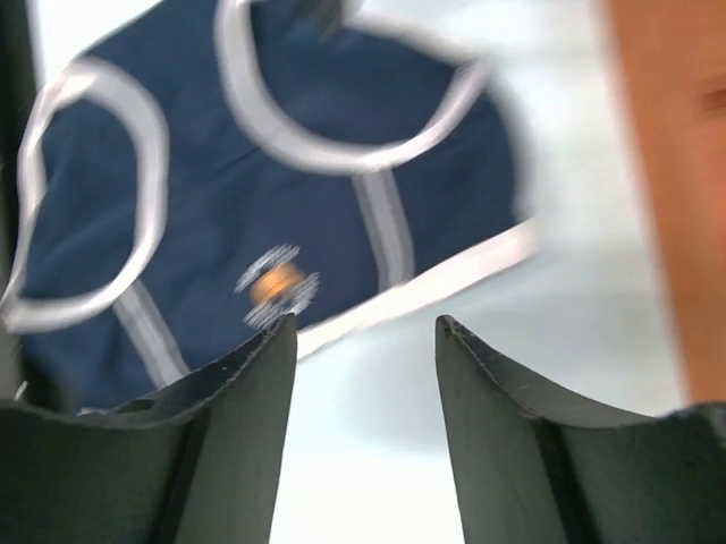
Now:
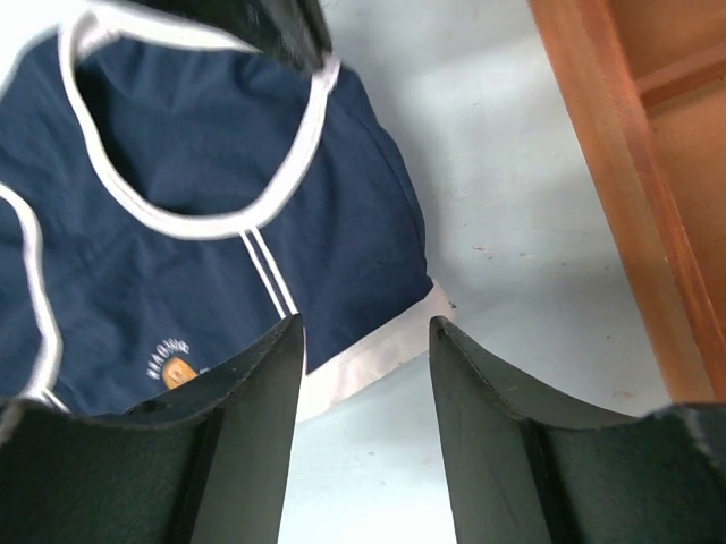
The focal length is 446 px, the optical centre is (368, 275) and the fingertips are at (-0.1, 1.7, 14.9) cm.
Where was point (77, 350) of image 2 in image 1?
[175, 253]
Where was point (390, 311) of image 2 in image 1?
[484, 234]
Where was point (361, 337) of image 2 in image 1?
[457, 252]
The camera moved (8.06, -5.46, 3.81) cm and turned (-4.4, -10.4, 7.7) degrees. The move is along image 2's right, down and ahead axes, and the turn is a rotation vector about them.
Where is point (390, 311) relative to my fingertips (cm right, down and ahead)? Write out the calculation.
In image 1: (484, 234)
Lens distortion: small
With the camera's turn undone = (484, 234) rotated by (4.4, 10.4, -7.7) degrees = (568, 173)
Parallax in x = 568 − 390 = 178 px
Pixels from centre = 568 − 368 = 200 px
Depth = (focal length × move right − pixels from centre × move ahead) ÷ parallax = (446 × 8.06 − 200 × 3.81) ÷ 178 = (3594.76 − 762) ÷ 178 = 2832.76 ÷ 178 = 15.9 cm
Right of the camera = (x − centre x) × depth ÷ focal length = (390 − 368) × 15.9 ÷ 446 = 0.8 cm
Down from the camera = (y − centre y) × depth ÷ focal length = (311 − 275) × 15.9 ÷ 446 = 1.3 cm
Offset = (right, down, depth) − fingertips = (0.8, 1.3, 15.9) − (-0.1, 1.7, 14.9) = (0.9, -0.4, 1.0) cm
Between the fingers? maybe
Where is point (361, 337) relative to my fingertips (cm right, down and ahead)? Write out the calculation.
In image 1: (457, 252)
Lens distortion: small
With the camera's turn undone = (457, 252) rotated by (4.4, 10.4, -7.7) degrees = (540, 197)
Parallax in x = 540 − 361 = 179 px
Pixels from centre = 540 − 368 = 172 px
Depth = (focal length × move right − pixels from centre × move ahead) ÷ parallax = (446 × 8.06 − 172 × 3.81) ÷ 179 = (3594.76 − 655.32) ÷ 179 = 2939.44 ÷ 179 = 16.4 cm
Right of the camera = (x − centre x) × depth ÷ focal length = (361 − 368) × 16.4 ÷ 446 = -0.3 cm
Down from the camera = (y − centre y) × depth ÷ focal length = (337 − 275) × 16.4 ÷ 446 = 2.3 cm
Offset = (right, down, depth) − fingertips = (-0.3, 2.3, 16.4) − (-0.1, 1.7, 14.9) = (-0.2, 0.6, 1.5) cm
Between the fingers? maybe
